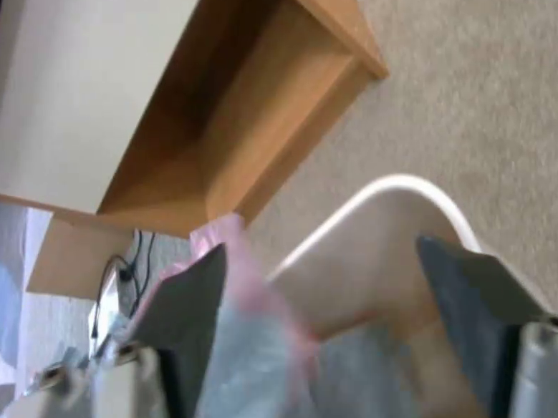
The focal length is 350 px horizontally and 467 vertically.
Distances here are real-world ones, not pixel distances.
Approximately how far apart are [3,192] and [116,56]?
0.712 feet

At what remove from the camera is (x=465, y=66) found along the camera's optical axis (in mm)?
440

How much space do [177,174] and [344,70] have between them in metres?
0.362

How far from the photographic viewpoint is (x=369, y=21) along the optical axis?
0.555 m

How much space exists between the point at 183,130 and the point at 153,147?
3.71 inches

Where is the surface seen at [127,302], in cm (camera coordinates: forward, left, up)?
(105.9, 45.5, -21.1)

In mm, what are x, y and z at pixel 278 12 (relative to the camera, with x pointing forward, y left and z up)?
(617, 1, 256)

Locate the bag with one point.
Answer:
[275,367]

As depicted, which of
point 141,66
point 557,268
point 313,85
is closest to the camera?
point 557,268

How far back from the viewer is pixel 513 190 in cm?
38.1

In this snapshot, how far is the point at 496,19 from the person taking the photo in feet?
1.389

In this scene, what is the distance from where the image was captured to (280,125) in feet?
1.906

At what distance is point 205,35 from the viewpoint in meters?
0.757

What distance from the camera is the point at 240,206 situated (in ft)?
2.124

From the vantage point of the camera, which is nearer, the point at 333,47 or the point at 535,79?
the point at 535,79

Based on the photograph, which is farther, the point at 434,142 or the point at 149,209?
the point at 149,209

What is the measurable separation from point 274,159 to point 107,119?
0.251 meters

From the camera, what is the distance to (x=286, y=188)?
2.119ft
